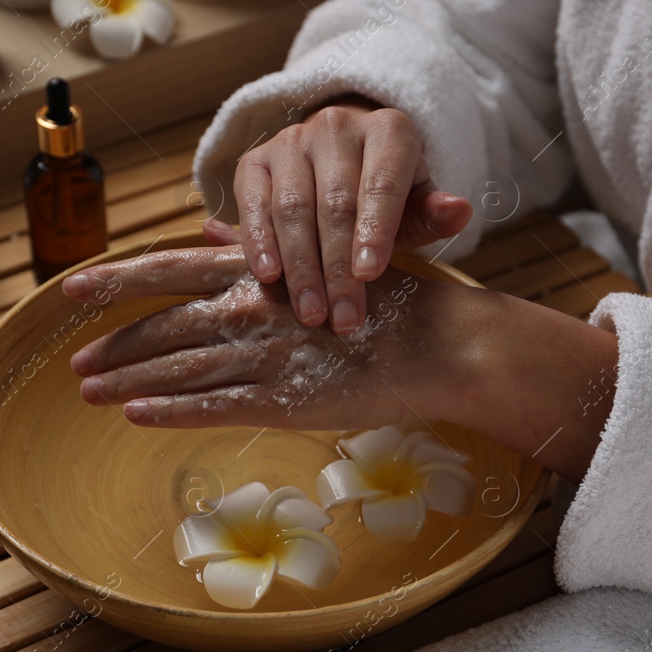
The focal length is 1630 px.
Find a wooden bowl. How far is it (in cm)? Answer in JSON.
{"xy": [151, 484], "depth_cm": 75.2}
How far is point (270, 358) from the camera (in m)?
0.707
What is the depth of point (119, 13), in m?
0.948
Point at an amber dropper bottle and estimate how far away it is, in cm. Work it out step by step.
Location: (63, 189)
Endpoints: (58, 78), (66, 267)
Size in the image = sqrt((66 - 58)^2 + (267 - 78)^2) = 189 px
True size ≈ 9.7 cm
Depth = focal length * true size / size in the image = 1630 * 9.7 / 189 = 83.7 cm
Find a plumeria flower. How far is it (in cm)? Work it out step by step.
Location: (258, 544)
Endpoints: (174, 550), (329, 538)
Size in the image = sqrt((329 - 174)^2 + (550 - 538)^2) = 155 px
True size ≈ 6.7 cm
Depth = focal length * true size / size in the image = 1630 * 6.7 / 155 = 70.5 cm
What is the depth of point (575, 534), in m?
0.675
